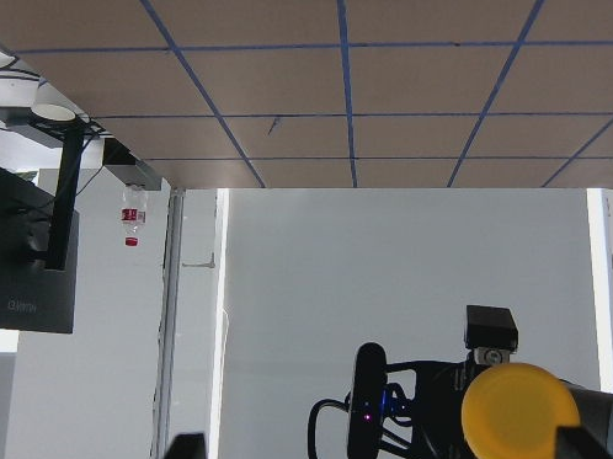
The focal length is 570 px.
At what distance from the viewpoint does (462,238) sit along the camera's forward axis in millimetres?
2346

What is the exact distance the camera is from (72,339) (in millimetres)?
2556

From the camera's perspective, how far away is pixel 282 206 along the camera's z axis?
249.2 centimetres

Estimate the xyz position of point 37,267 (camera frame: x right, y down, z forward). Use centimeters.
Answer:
(-58.8, 8.4, 128.2)

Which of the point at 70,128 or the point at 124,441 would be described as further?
the point at 124,441

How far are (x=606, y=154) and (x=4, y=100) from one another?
4.212 feet

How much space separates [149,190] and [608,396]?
1284mm

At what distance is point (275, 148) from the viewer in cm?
120.8

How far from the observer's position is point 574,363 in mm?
2197

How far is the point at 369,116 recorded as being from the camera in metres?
1.03

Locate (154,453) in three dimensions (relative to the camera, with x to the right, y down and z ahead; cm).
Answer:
(-35.4, 52.4, 135.0)

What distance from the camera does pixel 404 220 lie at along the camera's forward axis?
239.7 centimetres

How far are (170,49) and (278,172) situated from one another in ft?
1.89

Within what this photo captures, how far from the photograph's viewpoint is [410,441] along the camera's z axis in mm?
395

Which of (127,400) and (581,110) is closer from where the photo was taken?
(581,110)

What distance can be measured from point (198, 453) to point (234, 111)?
93.6cm

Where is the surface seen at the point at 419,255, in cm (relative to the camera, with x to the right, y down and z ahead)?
(47.2, 10.8, 236.2)

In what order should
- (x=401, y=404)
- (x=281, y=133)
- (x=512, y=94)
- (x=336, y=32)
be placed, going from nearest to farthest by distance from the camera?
1. (x=401, y=404)
2. (x=336, y=32)
3. (x=512, y=94)
4. (x=281, y=133)

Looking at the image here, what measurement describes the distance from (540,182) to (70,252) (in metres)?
1.17

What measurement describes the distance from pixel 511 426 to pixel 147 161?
1.23 meters

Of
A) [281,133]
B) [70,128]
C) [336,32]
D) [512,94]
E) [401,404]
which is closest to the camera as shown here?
[401,404]

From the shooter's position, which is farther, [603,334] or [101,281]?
[101,281]

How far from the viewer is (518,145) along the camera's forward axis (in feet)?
3.79
